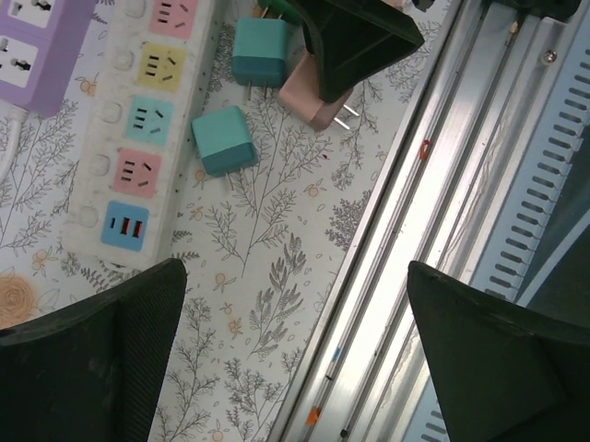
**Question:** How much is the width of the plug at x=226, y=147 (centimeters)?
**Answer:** 4.2 centimeters

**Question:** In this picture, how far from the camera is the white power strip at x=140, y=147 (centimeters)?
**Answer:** 27.8 centimeters

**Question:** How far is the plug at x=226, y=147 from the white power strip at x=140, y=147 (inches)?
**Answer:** 2.6 inches

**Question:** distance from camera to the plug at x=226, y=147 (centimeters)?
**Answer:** 27.8 centimeters

